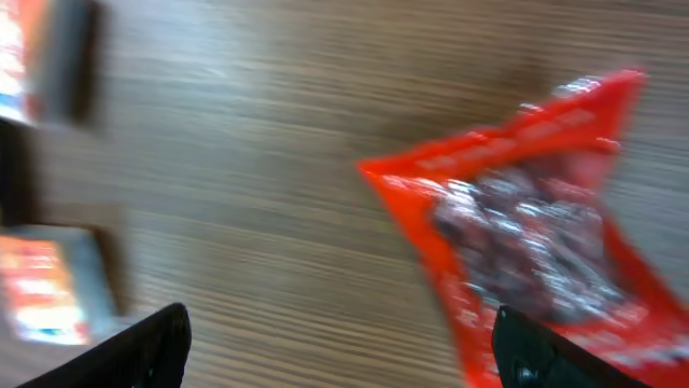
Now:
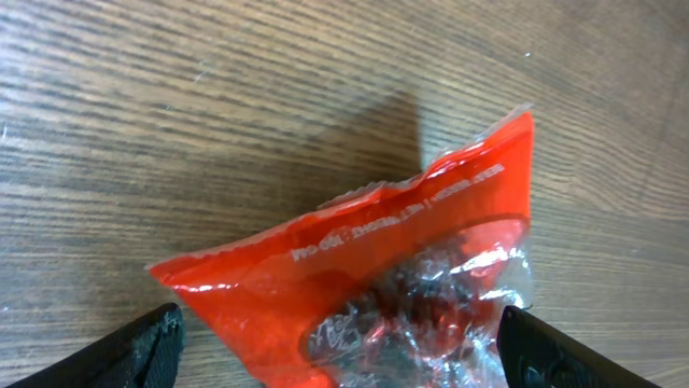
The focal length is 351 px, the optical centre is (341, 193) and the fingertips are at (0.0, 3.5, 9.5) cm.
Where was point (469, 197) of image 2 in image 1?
[558, 134]
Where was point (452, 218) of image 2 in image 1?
[541, 147]
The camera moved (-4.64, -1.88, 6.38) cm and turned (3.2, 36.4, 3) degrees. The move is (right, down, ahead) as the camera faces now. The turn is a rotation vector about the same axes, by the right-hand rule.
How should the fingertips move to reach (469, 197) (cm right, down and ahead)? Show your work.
Match in image 1: (558, 134)
Lens distortion: small
Corrected for the turn = (558, 134) rotated by (-3.2, -36.4, -3) degrees = (309, 157)
Disparity in x = 309 - 469 = -160 px
Pixels from centre = 309 - 341 = -32 px
Depth = (focal length * move right - pixels from centre * move ahead) / disparity = (351 * (-4.64) - (-32) * 6.38) / (-160) = (-1628.64 - (-204.16)) / (-160) = -1424.48 / (-160) = 8.9 cm
Right of the camera = (x - centre x) * depth / focal length = (469 - 341) * 8.9 / 351 = 3.2 cm
Down from the camera = (y - centre y) * depth / focal length = (197 - 193) * 8.9 / 351 = 0.1 cm
From the fingertips = (right, down, depth) - fingertips = (3.2, 0.1, 8.9) - (0.0, 3.5, 9.5) = (3.2, -3.4, -0.6) cm
Between the fingers? no
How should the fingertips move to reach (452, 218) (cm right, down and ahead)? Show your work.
Match in image 1: (541, 147)
Lens distortion: small
Corrected for the turn = (541, 147) rotated by (-3.2, -36.4, -3) degrees = (297, 168)
Disparity in x = 297 - 452 = -155 px
Pixels from centre = 297 - 341 = -44 px
Depth = (focal length * move right - pixels from centre * move ahead) / disparity = (351 * (-4.64) - (-44) * 6.38) / (-155) = (-1628.64 - (-280.72)) / (-155) = -1347.92 / (-155) = 8.7 cm
Right of the camera = (x - centre x) * depth / focal length = (452 - 341) * 8.7 / 351 = 2.8 cm
Down from the camera = (y - centre y) * depth / focal length = (218 - 193) * 8.7 / 351 = 0.6 cm
From the fingertips = (right, down, depth) - fingertips = (2.8, 0.6, 8.7) - (0.0, 3.5, 9.5) = (2.8, -2.9, -0.8) cm
Between the fingers? no
